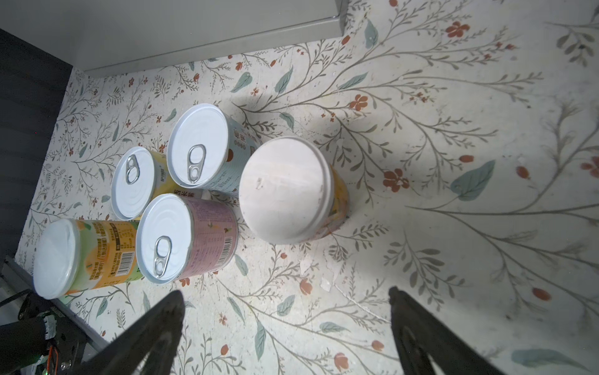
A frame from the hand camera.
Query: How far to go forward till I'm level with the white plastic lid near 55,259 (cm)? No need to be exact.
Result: Roughly 10 cm
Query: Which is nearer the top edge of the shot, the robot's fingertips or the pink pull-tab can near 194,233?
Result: The pink pull-tab can near 194,233
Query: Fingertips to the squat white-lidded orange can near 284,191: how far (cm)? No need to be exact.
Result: Roughly 6 cm
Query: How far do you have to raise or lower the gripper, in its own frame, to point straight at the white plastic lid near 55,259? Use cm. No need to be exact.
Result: 7 cm down
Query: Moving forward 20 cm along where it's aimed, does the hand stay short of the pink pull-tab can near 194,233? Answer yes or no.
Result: No
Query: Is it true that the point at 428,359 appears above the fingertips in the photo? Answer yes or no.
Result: No
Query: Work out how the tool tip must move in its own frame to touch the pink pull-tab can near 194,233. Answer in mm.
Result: 78 mm to the left, 28 mm down, 80 mm forward
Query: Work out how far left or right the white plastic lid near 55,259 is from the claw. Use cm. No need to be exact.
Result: 23 cm to the left
